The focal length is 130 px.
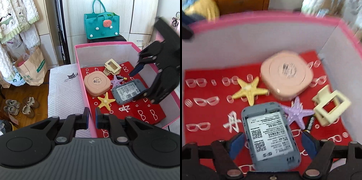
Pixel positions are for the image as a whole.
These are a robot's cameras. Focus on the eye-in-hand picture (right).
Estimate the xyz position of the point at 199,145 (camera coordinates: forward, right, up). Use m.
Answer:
(0.154, -0.101, -0.074)

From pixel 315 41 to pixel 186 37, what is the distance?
20.5cm

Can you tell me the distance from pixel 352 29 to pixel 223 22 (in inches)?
36.46

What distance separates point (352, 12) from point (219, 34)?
125.2 centimetres

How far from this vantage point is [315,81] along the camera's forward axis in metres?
0.230

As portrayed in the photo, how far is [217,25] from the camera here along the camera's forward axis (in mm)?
143

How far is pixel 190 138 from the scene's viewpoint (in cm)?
15.4

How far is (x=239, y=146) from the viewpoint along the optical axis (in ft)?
0.342

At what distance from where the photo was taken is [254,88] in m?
0.208

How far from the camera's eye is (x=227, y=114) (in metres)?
0.188

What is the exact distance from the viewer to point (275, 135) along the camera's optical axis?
173 mm

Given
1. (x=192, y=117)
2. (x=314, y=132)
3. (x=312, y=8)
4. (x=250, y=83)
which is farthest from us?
(x=312, y=8)

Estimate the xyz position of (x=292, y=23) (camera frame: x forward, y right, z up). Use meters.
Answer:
(0.175, 0.029, 0.097)

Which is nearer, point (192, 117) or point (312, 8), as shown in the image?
point (192, 117)

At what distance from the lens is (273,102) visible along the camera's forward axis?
199 millimetres

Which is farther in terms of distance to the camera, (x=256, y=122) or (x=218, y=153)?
(x=256, y=122)

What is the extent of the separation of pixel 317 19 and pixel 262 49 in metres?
0.101
